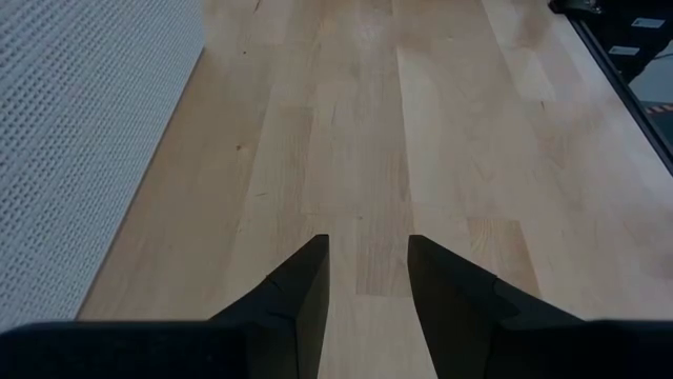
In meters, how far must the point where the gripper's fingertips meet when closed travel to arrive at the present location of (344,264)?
0.13

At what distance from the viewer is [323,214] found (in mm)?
258

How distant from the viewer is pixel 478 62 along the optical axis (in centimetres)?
39.2

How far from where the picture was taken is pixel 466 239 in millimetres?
255

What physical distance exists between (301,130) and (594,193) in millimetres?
262

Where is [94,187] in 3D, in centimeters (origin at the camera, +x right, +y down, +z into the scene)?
(-14.5, -0.3, 20.0)

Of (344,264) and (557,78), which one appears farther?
(557,78)

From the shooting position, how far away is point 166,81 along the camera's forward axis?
0.28m

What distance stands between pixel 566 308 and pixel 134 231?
30.3cm

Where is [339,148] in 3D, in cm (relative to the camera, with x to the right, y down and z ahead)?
(0.0, -3.8, 29.8)

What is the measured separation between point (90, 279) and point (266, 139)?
6.35 inches

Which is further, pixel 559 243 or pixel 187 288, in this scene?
pixel 559 243

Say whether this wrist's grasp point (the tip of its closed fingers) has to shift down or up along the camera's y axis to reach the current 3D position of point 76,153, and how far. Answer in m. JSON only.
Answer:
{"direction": "up", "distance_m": 0.040}

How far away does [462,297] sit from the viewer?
0.229 feet

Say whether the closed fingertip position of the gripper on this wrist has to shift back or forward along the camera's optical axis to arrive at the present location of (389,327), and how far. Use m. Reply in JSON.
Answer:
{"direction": "forward", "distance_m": 0.104}

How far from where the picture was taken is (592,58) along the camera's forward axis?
0.42 m

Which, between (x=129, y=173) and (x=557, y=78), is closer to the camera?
(x=129, y=173)

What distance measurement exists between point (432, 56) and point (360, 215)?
23.7 cm

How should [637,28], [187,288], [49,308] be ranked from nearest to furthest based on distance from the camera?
[49,308] → [187,288] → [637,28]

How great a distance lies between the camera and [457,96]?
1.158 ft

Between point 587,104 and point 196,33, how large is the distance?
41.5cm

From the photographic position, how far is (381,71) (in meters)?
0.37

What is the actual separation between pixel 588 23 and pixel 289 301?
643mm

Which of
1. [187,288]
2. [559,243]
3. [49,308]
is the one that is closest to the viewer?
[49,308]

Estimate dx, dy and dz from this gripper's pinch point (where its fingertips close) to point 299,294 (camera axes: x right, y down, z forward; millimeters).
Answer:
(-18, 1, -42)

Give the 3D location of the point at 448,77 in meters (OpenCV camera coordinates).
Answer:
(0.120, -0.126, 0.371)

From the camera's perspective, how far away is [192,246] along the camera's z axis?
234 mm
